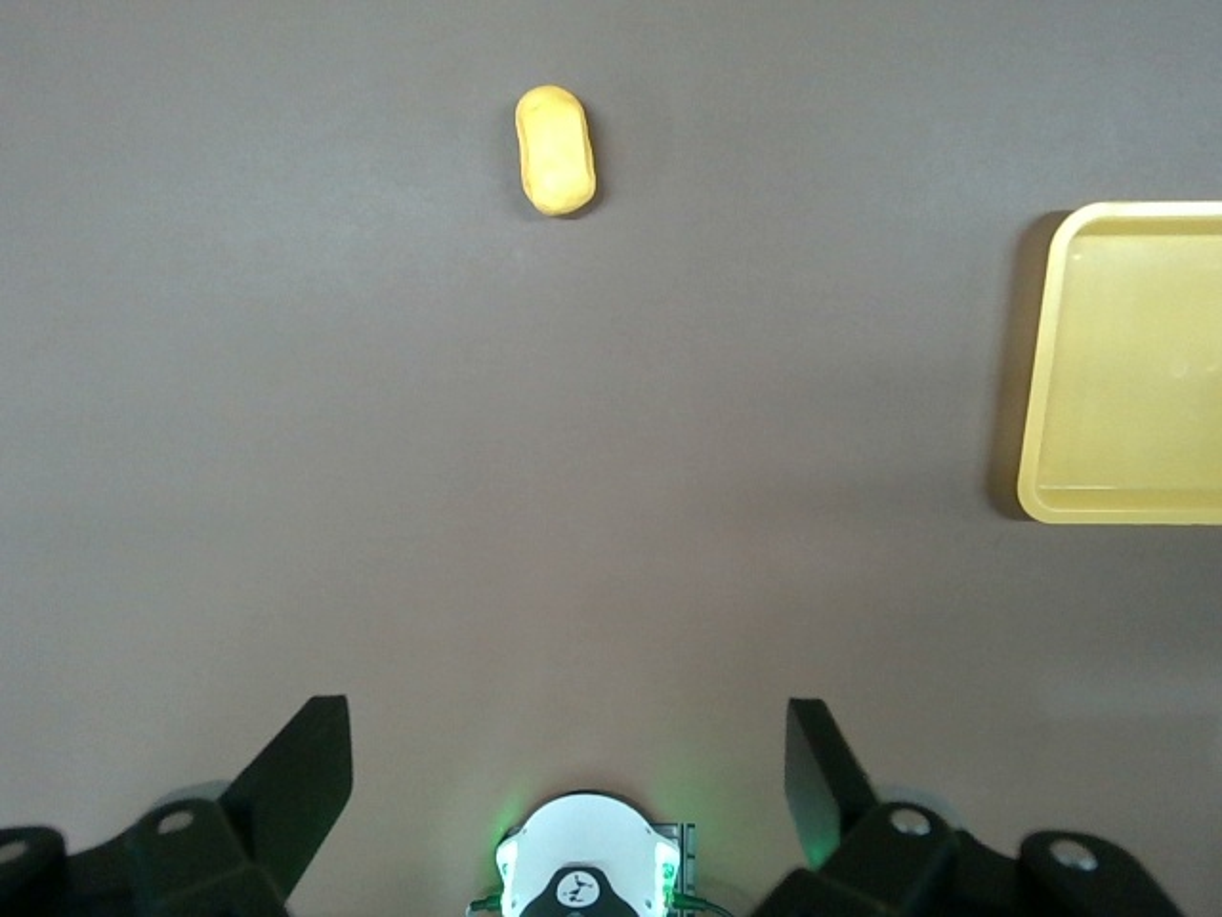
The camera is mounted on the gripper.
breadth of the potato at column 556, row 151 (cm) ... 6
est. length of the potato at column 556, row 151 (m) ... 0.09
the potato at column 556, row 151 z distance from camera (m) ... 0.54
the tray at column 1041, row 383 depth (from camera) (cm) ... 61
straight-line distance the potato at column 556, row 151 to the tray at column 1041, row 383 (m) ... 0.43
